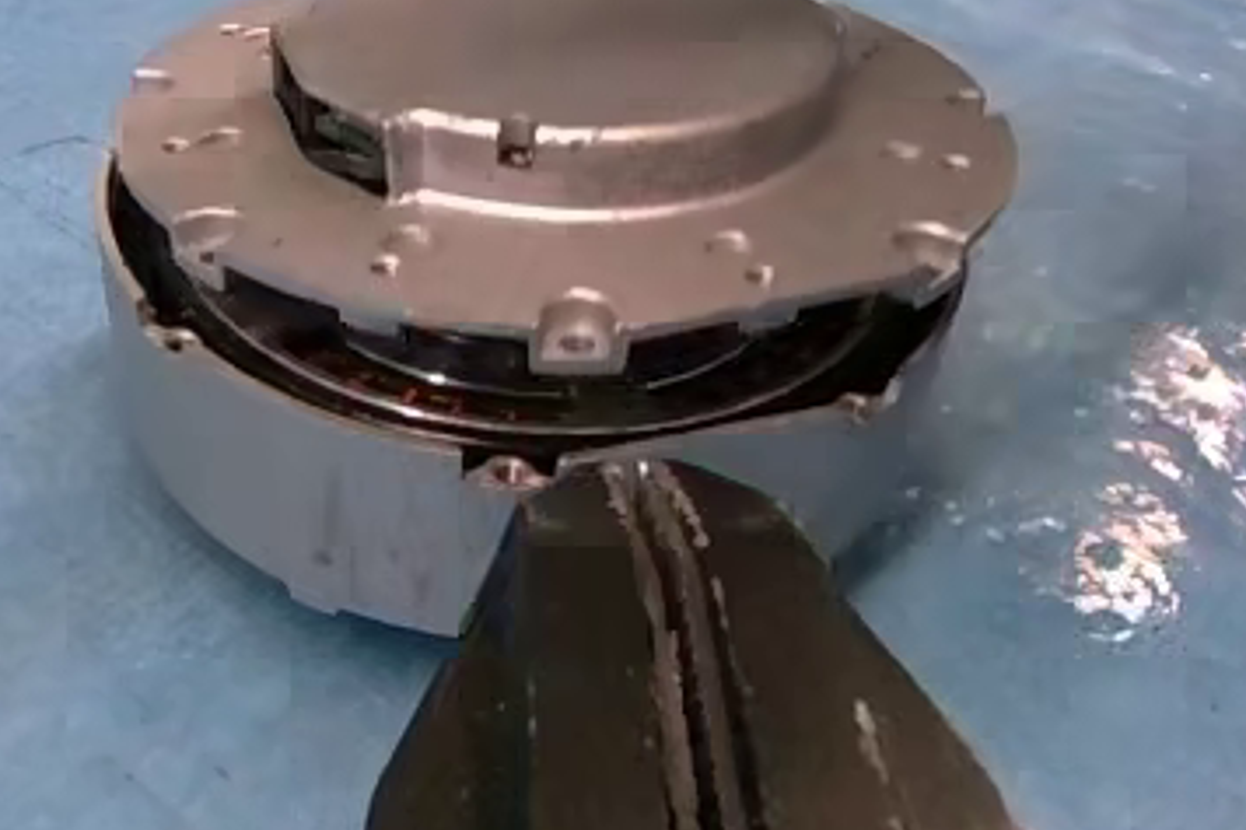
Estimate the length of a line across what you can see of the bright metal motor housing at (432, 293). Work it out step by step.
True size: about 9.1 cm
Endpoints: (117, 362), (1014, 168)
Size in the image = sqrt((1014 - 117)^2 + (362 - 168)^2) = 918 px
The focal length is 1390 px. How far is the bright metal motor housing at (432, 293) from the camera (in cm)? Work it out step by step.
Depth = focal length * true size / size in the image = 1390 * 9.1 / 918 = 13.8 cm
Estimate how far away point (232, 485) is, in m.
0.13
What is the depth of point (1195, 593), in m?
0.16
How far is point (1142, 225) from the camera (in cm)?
22.3
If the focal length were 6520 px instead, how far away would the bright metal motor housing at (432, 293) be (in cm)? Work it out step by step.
Depth = focal length * true size / size in the image = 6520 * 9.1 / 918 = 64.6 cm
